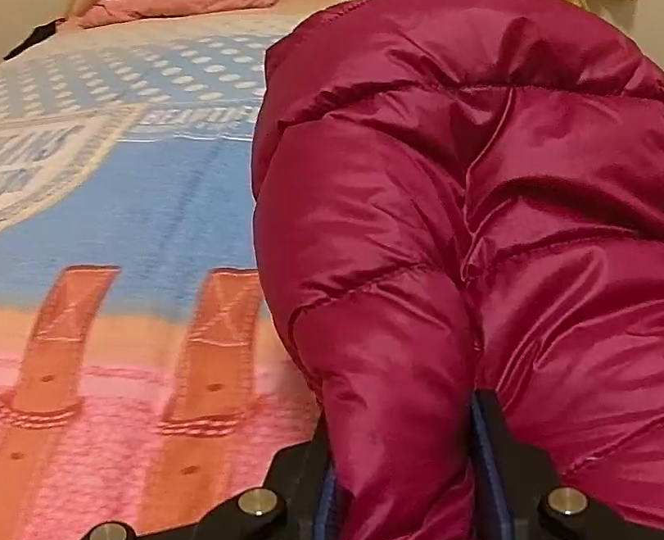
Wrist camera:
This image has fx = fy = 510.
Q: I want the one farther from the camera, the spot at pixel [118, 63] or the spot at pixel [636, 374].
A: the spot at pixel [118, 63]
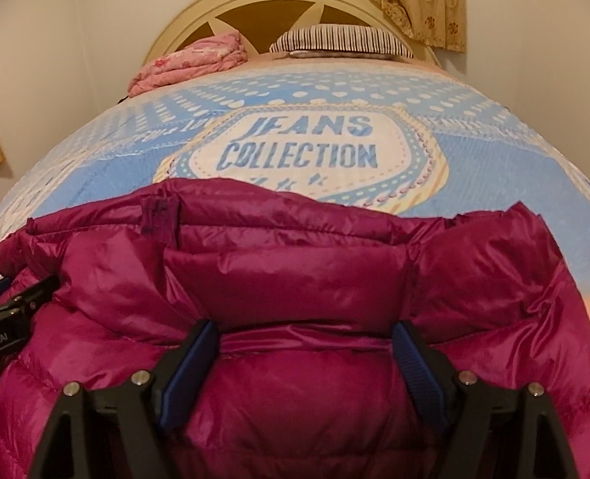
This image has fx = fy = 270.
Q: I want the one farther from the camera, the spot at pixel [408, 298] or the spot at pixel [142, 403].
A: the spot at pixel [408, 298]
